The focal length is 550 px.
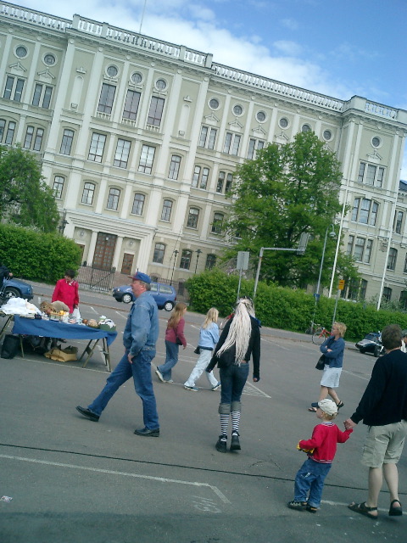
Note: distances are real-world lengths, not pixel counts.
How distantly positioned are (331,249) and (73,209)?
891 inches

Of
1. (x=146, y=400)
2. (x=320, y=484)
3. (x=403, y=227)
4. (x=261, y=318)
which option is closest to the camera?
(x=320, y=484)

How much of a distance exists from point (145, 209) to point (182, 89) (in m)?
11.7

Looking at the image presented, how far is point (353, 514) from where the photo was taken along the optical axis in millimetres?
5715

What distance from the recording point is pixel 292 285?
47469 millimetres

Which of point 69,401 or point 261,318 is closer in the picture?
point 69,401

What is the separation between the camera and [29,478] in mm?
4996

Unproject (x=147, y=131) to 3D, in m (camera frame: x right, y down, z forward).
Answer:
(-5.16, -12.83, 50.50)

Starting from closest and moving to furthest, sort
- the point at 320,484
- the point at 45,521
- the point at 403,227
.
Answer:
the point at 45,521 < the point at 320,484 < the point at 403,227

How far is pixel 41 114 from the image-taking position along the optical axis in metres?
50.8

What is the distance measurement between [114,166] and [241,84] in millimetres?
15310

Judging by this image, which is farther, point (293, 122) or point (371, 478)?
point (293, 122)

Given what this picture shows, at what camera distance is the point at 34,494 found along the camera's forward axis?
15.4 feet

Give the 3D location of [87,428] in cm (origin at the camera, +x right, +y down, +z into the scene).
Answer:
(-149, 201, 709)

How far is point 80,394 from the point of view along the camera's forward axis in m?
8.93

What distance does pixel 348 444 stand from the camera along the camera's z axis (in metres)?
9.27

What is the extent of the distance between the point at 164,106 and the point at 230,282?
21.6 m

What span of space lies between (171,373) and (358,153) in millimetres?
48628

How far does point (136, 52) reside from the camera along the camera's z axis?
49.6 m

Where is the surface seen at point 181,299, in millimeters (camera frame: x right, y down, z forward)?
(-1676, 2136, 42812)

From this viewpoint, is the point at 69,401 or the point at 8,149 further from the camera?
the point at 8,149

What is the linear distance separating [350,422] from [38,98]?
51242 millimetres

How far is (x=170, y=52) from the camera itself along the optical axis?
51.1 m
